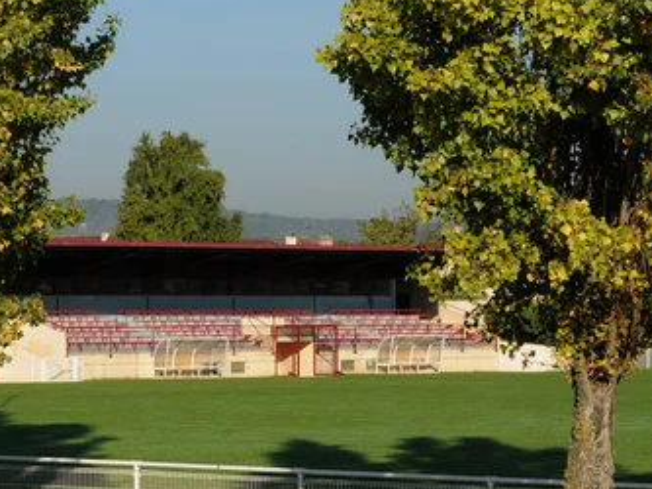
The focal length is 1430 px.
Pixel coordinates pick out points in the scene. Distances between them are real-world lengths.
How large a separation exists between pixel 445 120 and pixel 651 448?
1847cm

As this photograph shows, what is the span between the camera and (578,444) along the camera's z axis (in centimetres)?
1214

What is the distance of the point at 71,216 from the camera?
15.7 metres

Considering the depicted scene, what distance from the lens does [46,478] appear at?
17255 mm

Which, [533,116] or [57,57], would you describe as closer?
[533,116]

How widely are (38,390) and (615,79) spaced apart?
40.4 metres

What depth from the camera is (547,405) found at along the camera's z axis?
4155cm

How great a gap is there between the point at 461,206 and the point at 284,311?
191 feet

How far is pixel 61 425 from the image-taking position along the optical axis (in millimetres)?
34204

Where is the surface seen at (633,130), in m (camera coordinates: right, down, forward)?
(2.42, -0.90, 11.49)

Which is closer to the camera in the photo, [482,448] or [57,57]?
[57,57]

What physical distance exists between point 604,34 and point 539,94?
701mm

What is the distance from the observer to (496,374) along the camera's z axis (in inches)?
2461

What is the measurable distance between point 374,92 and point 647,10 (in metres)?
2.58

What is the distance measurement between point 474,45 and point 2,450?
62.7 feet

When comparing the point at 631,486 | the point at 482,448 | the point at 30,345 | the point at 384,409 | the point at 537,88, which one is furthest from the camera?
the point at 30,345

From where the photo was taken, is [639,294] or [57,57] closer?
[639,294]

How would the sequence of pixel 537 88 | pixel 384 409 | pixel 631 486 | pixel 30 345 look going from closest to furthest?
pixel 537 88 < pixel 631 486 < pixel 384 409 < pixel 30 345

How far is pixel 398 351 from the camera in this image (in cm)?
6623

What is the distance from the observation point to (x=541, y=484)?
48.2 feet

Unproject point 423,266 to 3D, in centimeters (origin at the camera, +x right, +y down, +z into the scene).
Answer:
(82, 19, 1216)

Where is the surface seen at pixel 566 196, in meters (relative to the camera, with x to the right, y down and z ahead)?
(2.01, -0.40, 12.15)

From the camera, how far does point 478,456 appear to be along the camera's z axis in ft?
89.3
